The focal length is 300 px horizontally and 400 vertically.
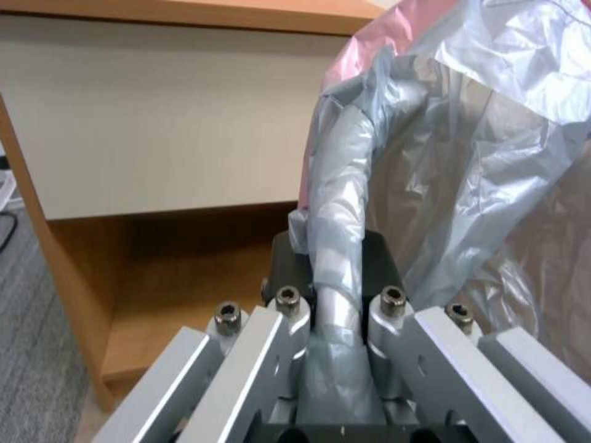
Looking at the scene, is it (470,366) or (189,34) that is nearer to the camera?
(470,366)

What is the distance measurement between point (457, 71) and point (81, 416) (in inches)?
22.84

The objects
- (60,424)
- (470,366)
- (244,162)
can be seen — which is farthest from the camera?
(60,424)

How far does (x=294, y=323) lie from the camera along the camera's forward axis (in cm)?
9.5

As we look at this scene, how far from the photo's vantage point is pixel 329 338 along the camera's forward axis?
95 millimetres

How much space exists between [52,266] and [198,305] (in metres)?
0.229

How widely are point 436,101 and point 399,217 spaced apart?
0.044 metres

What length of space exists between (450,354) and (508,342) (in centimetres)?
2.1

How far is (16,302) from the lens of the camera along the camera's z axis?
57.2 cm

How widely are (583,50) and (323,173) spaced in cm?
11.6

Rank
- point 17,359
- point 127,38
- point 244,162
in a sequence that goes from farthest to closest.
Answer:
point 17,359, point 244,162, point 127,38

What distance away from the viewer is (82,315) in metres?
0.380

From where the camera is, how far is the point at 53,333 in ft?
1.764

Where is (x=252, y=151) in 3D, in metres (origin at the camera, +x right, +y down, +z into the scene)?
(-0.047, -0.058, 0.333)

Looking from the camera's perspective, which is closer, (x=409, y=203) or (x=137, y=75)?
(x=409, y=203)

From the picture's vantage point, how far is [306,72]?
12.06 inches

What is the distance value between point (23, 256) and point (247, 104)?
65.7 centimetres

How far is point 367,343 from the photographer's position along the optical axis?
0.098 meters

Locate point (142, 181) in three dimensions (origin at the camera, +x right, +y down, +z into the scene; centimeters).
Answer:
(-16.1, -3.1, 31.8)

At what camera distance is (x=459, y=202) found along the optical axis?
0.435 ft

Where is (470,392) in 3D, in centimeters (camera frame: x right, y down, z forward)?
(3.8, 2.8, 6.4)

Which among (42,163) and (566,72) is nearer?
(566,72)

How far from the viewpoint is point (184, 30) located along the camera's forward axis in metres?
0.262
